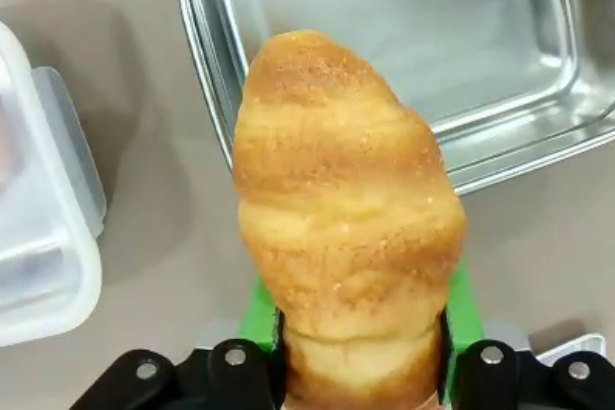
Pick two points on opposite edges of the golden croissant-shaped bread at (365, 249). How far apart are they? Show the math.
Physical size ≈ 4.5 cm
Edges: (261, 275), (464, 225)
Apparent size = √((464 - 261)² + (275 - 225)²) = 209 px
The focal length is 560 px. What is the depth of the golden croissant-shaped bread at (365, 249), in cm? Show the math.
Distance from the camera = focal length · physical size / apparent size = 560 · 4.5 / 209 = 12.1 cm
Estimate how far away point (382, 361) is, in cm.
10.9
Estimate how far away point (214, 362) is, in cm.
9.9
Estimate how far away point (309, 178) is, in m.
0.11
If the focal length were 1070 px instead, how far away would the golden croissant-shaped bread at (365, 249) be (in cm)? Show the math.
Distance from the camera = focal length · physical size / apparent size = 1070 · 4.5 / 209 = 23.0 cm
